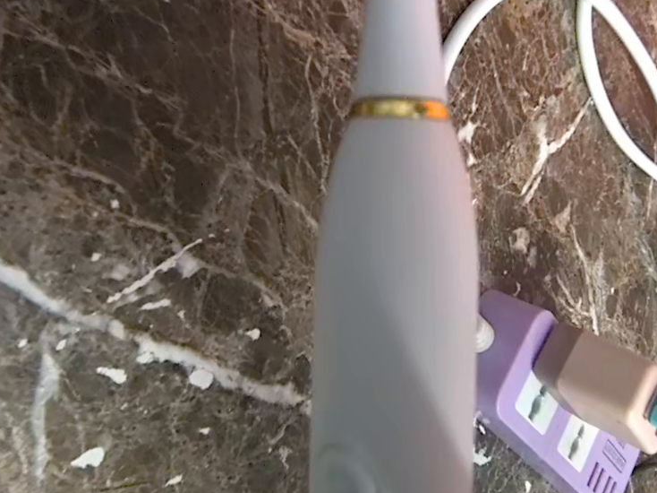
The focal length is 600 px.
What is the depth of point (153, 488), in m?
0.18
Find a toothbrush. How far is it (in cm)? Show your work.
Position in the image: (397, 254)
Opposite edges: (321, 219), (472, 224)
Apparent size = sqrt((472 - 321)^2 + (224 - 219)^2) = 151 px
Real size ≈ 1.9 cm
Distance from the camera = focal length * real size / apparent size = 600 * 1.9 / 151 = 7.5 cm
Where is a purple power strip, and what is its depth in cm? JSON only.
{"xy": [565, 448], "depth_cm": 29.3}
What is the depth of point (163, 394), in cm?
18.2
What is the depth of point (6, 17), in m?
0.14
